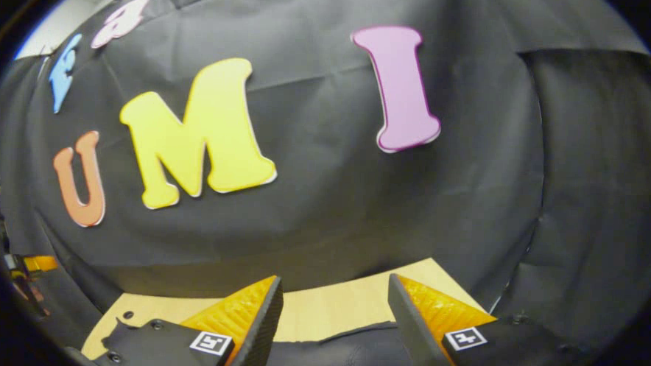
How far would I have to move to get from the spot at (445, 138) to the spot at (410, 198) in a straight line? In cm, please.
18.4 centimetres

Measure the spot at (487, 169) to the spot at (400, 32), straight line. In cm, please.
44.6 centimetres

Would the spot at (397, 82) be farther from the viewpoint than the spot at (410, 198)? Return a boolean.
false

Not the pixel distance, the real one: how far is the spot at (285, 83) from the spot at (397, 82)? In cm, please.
23.8 centimetres

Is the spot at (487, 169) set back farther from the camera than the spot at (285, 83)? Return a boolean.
true

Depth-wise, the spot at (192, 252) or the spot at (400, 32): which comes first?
the spot at (400, 32)

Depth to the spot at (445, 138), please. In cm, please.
49.4 centimetres

